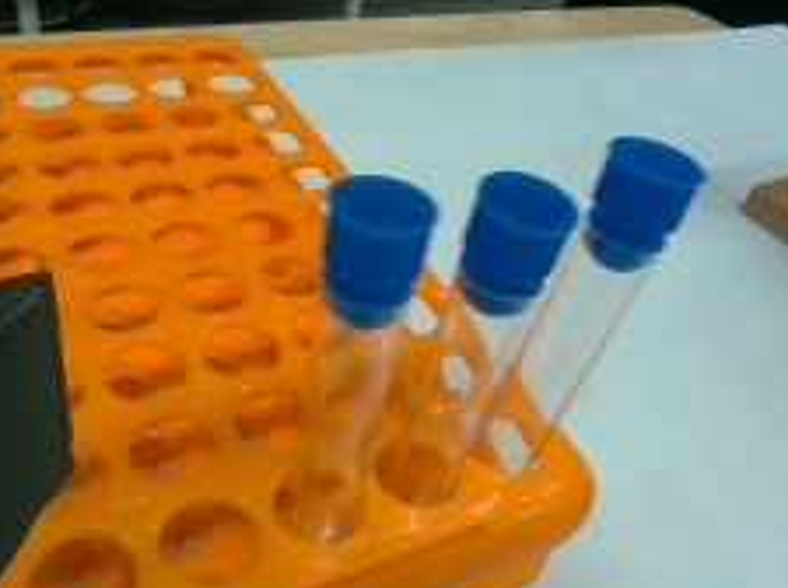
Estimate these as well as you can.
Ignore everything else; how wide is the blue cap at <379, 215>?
About 13 millimetres
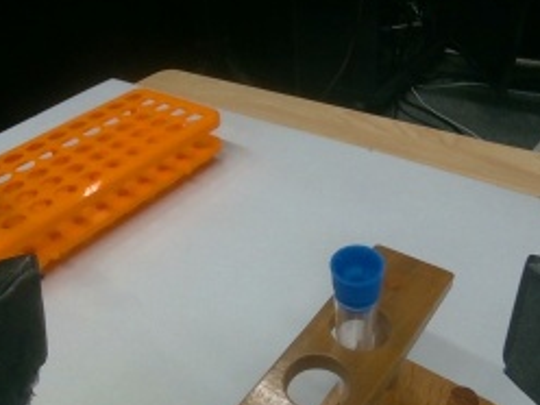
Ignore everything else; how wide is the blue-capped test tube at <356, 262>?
About 13 millimetres
